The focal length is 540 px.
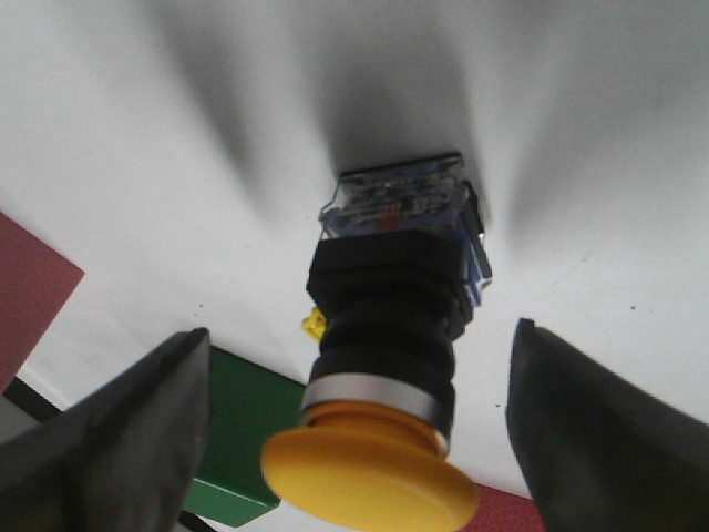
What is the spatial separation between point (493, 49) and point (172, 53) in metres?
0.070

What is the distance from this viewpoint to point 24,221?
0.186 m

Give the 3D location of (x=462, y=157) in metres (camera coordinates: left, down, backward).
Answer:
(-0.025, -0.020, -0.128)

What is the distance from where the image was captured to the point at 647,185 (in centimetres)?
12.3

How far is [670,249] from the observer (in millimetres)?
135

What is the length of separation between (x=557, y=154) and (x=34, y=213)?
6.42 inches

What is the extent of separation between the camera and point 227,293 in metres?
0.193

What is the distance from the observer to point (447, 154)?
0.420 feet

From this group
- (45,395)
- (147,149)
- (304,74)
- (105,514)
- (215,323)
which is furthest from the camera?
(45,395)

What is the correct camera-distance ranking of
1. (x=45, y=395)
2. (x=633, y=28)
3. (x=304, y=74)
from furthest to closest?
(x=45, y=395)
(x=304, y=74)
(x=633, y=28)

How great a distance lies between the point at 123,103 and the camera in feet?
0.453

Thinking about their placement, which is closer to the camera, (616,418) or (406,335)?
(616,418)

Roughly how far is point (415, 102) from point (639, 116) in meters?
0.045

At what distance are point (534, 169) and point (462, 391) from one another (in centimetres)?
11.2

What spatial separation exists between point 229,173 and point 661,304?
0.405 ft

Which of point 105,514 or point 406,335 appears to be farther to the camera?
point 406,335

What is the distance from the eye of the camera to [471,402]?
0.214 m

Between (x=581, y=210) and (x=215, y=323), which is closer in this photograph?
(x=581, y=210)

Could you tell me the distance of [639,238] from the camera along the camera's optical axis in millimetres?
135

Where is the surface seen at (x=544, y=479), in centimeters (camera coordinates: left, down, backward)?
(-3.4, 4.2, -9.8)

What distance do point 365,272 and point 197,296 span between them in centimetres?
10.8

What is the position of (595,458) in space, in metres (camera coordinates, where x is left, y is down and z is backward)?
(-0.037, 0.033, -0.084)

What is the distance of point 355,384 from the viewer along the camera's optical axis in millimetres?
92
